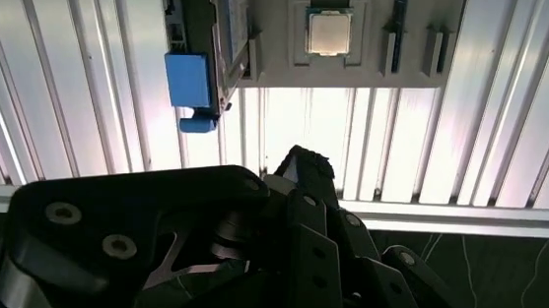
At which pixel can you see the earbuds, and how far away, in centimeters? Earbuds not found
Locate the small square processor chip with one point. <328, 32>
